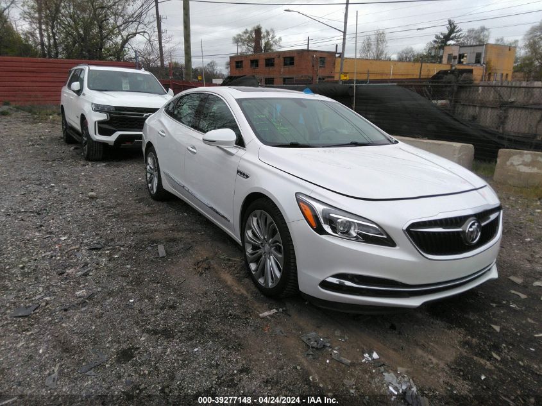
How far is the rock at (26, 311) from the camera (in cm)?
302.1
